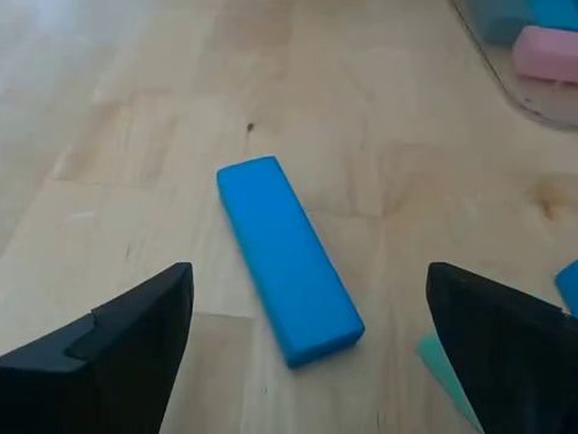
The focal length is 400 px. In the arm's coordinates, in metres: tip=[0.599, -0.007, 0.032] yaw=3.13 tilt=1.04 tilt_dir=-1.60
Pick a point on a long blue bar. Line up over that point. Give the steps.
Long blue bar: pixel (287, 259)
Where the gripper would land: (303, 308)
Error right in the picture ≈ -0.004 m
Error up in the picture ≈ 0.017 m
Picture right, in the arm's axes = (cos(yaw), sin(yaw)) = (cos(3.13), sin(3.13)) = (-1.000, 0.012)
Picture up, in the arm's axes = (-sin(yaw), cos(yaw)) = (-0.012, -1.000)
Move = error right × picture right + error up × picture up = -0.004 × (-1.000, 0.012) + 0.017 × (-0.012, -1.000) = (0.004, -0.017) m
Goal = tip + move = (0.599, -0.007) + (0.004, -0.017) = (0.603, -0.024) m
Length of the move = √(0.004² + (-0.017)²) = 0.017 m
Lined up before moving (within 0.02 m)? 0.017 < 0.02, so yes
